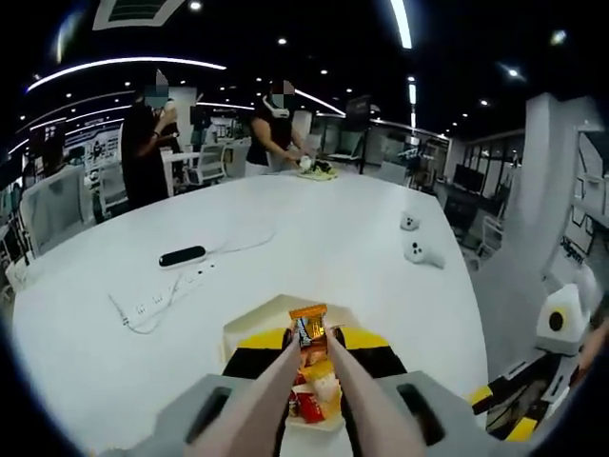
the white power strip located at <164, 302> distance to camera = 0.279 m
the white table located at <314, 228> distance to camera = 0.617 m
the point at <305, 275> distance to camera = 0.413 m
